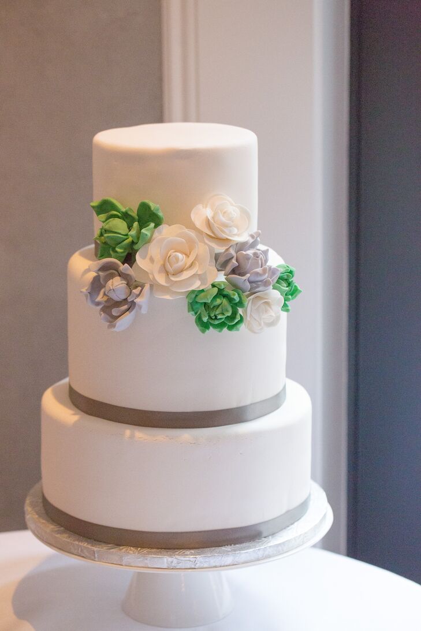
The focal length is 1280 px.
To grasp the white sugar rose at (177,261), what opening width is needed? Give it in m. -> Around 0.073 m across.
distance camera the gray ribbon on middle tier at (177,415)
Give it in m. -> Around 1.194 m.
Of the wedding cake at (177,353) and the gray ribbon on bottom tier at (173,537), name the bigger one. -> The wedding cake, by longest dimension.
What length does the gray ribbon on middle tier at (177,415) have? Give it in m. -> Looks like 0.194 m.
